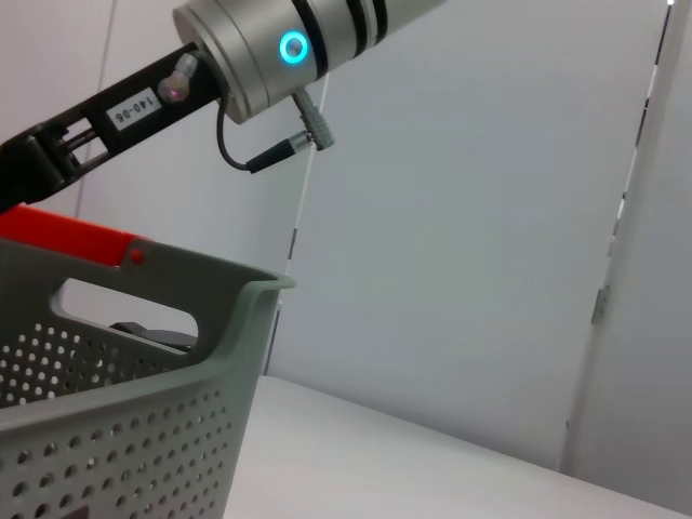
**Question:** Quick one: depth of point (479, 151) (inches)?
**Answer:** 32.6 inches

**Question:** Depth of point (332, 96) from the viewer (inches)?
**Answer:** 34.8 inches

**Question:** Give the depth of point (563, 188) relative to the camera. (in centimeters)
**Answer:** 80.1 centimeters

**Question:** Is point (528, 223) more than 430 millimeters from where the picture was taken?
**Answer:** yes

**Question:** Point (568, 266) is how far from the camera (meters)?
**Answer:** 0.799 meters

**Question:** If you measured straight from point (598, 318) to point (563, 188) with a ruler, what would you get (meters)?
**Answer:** 0.161 meters

